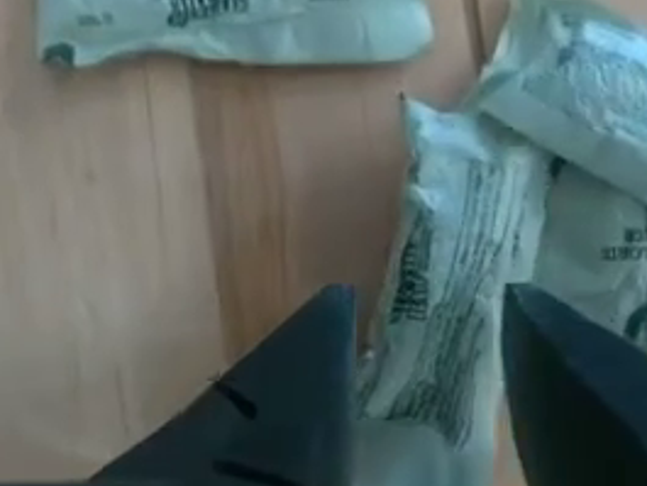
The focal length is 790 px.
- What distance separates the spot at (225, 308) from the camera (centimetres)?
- Roughly 11.7 centimetres.
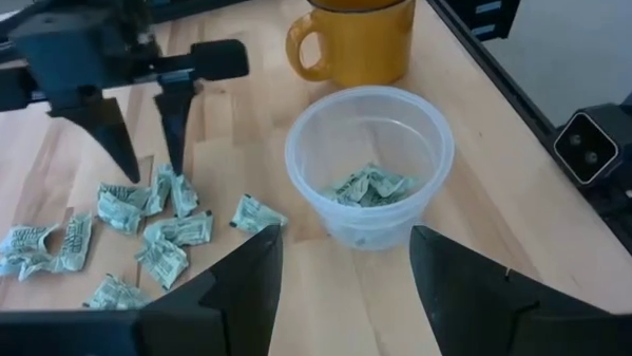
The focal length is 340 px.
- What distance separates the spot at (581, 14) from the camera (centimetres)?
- Roughly 161.1 centimetres.
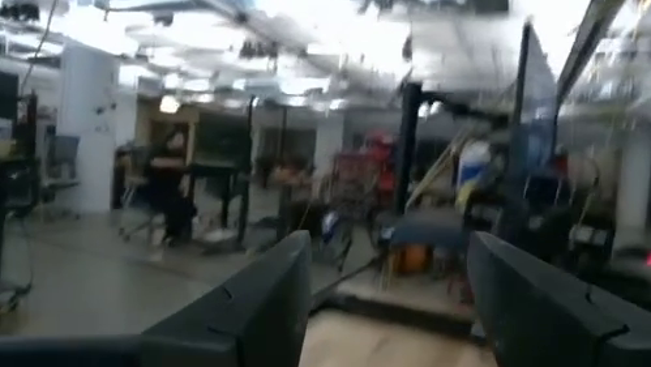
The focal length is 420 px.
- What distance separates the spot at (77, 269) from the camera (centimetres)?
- Roughly 314.1 centimetres.
